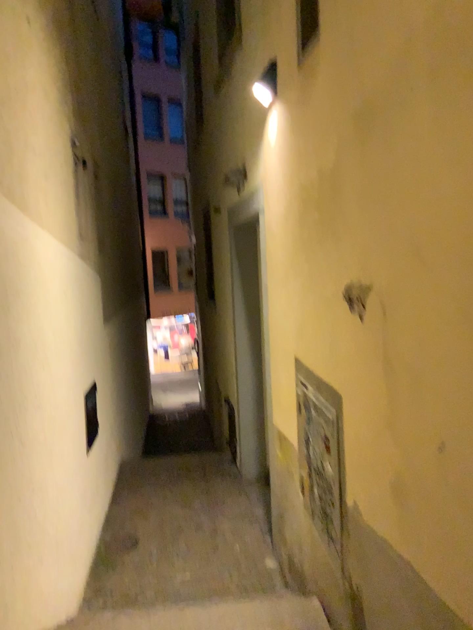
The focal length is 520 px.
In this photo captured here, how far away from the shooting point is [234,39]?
4.53 meters

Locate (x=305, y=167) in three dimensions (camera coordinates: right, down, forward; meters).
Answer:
(0.33, -0.67, 2.48)

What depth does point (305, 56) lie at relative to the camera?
2320 millimetres

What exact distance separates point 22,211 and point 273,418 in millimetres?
2095

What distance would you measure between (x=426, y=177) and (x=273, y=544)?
10.4ft

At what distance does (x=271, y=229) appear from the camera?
3.44 meters

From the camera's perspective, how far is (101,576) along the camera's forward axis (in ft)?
13.4

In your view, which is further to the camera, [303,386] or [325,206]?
[303,386]

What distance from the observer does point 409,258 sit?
4.64 ft

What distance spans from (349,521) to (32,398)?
5.30 ft

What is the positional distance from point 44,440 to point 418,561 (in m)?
2.10

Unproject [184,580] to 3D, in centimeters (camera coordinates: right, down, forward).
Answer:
(-38, 205, 393)

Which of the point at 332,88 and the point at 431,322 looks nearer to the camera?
the point at 431,322

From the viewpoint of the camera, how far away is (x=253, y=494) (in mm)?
4668

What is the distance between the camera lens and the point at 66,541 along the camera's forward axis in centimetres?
326

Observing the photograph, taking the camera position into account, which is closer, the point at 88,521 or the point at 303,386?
the point at 303,386

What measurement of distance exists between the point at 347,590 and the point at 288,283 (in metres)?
1.58

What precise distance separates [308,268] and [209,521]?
268 cm

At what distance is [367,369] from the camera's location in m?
1.77

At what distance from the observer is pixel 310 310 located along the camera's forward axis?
2.45 meters

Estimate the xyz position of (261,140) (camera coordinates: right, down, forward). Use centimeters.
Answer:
(19, -124, 388)

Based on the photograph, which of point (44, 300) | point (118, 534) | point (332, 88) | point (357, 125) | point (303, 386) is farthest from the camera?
point (118, 534)

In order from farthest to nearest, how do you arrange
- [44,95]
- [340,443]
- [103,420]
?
1. [103,420]
2. [44,95]
3. [340,443]
